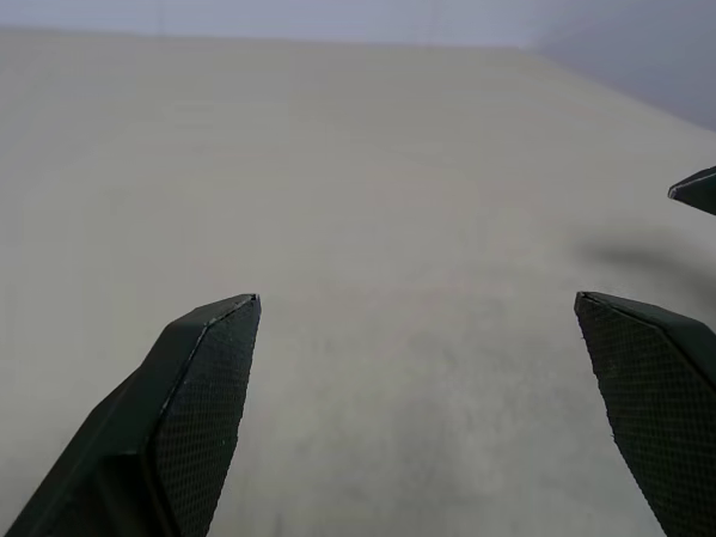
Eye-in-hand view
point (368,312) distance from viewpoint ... 21.9 cm
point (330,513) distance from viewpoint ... 14.4 cm
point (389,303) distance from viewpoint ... 22.6 cm
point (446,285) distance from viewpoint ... 24.2 cm
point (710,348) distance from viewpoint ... 6.8 cm
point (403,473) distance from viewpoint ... 15.9 cm
